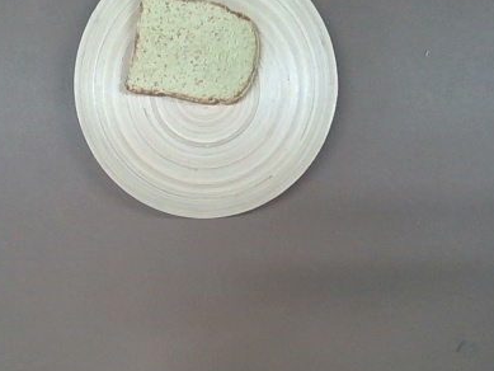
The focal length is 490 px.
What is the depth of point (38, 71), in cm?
60.4
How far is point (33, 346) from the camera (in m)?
0.66
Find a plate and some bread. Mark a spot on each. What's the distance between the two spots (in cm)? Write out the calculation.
Plate: at (213, 156), depth ≈ 59.9 cm
Bread: at (194, 46), depth ≈ 56.0 cm
Gap across the image ≈ 12.3 cm
Depth gap = 59.9 − 56.0 = 3.9 cm
Total distance = √(gap across the image² + depth gap²) = √(12.3² + 3.9²) = 12.9 cm
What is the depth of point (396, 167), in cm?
61.1
